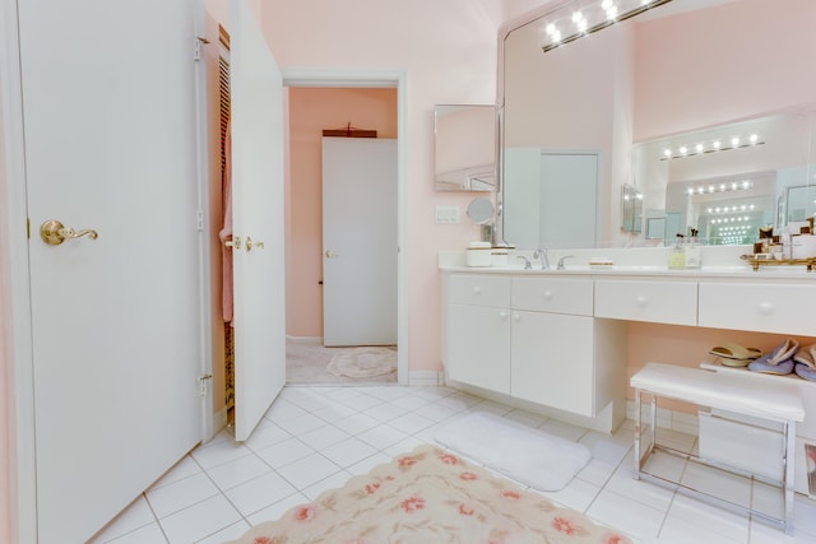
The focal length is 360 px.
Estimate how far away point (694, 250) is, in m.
1.587
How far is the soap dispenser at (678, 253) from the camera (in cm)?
155.1
